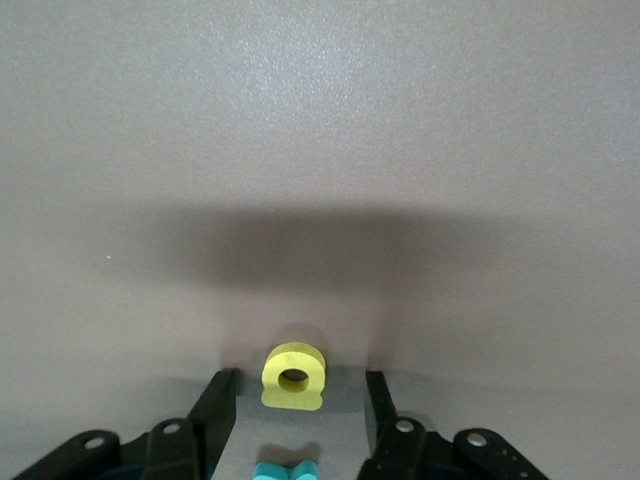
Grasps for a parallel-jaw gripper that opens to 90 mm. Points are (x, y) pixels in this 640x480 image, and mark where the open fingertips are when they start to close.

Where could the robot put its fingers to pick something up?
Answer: [[236, 370], [353, 375]]

